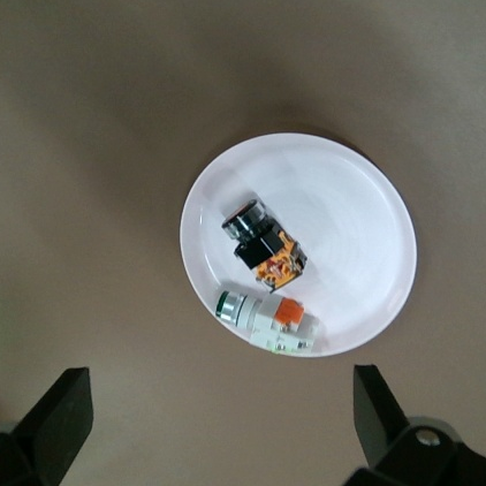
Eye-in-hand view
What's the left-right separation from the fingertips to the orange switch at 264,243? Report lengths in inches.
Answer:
right: 1 inch
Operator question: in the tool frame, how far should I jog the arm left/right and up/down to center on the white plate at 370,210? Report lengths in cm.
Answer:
right: 10 centimeters; up: 4 centimeters
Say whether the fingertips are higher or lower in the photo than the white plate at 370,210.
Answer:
lower
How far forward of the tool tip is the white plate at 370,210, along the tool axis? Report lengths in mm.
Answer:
~174 millimeters
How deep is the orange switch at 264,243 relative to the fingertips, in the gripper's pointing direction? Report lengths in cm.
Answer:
~18 centimeters
